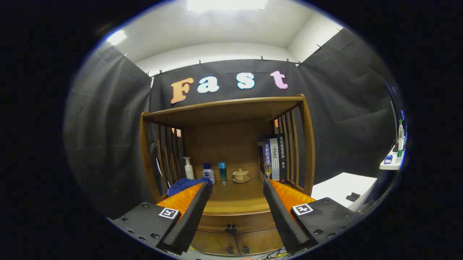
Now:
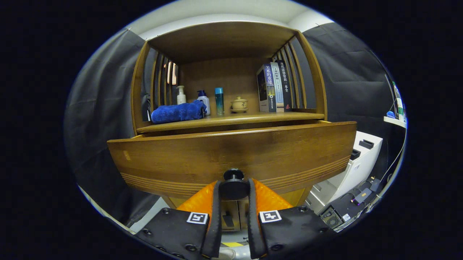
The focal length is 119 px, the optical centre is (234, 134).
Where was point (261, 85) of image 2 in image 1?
[261, 158]
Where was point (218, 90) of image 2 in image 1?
[221, 165]
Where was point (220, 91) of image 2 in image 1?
[223, 166]
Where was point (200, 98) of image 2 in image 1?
[206, 171]
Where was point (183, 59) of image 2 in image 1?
[186, 126]
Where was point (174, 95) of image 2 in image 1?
[181, 164]
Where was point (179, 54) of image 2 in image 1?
[181, 124]
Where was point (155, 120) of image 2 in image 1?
hidden
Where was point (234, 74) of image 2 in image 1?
[236, 143]
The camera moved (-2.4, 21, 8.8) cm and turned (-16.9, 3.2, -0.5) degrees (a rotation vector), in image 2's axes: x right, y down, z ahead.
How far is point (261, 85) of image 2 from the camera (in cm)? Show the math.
In image 1: (261, 158)
Lens distortion: too large to triangulate
Depth ~ 46.6 cm
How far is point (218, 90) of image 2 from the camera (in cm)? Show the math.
In image 1: (221, 165)
Lens distortion: too large to triangulate
Depth ~ 46.0 cm
